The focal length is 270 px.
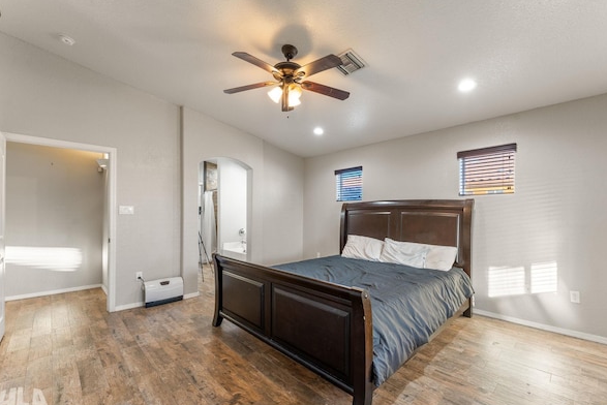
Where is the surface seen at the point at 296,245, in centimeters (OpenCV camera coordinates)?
(-14, 95, 596)

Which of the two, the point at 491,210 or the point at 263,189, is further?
the point at 263,189

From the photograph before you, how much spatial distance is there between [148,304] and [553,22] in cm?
529

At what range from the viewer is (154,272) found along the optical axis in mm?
4172

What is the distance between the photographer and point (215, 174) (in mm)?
7748

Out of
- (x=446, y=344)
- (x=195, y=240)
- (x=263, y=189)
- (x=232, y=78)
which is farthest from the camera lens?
(x=263, y=189)

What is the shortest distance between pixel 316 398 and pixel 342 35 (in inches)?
116

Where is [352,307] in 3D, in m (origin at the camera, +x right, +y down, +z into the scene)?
(0.34, 0.72, 1.83)

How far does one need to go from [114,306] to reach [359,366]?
3615mm

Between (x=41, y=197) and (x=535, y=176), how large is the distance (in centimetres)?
711

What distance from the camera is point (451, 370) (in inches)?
90.0

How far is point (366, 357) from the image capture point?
67.8 inches

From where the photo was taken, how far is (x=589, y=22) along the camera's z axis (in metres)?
1.91

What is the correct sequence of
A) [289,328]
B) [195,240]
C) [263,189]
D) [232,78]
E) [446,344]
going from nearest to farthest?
[289,328], [446,344], [232,78], [195,240], [263,189]

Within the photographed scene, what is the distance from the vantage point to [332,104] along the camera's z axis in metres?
3.67

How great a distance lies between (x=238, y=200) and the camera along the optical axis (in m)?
6.90

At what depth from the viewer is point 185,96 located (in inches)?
161

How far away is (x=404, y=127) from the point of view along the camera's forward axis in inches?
160

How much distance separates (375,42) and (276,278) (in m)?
2.29

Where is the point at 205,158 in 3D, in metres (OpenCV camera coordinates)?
(-1.63, -0.73, 4.63)

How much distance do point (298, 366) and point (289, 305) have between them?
1.93ft

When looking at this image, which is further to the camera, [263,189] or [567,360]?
[263,189]

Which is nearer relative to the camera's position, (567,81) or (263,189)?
(567,81)
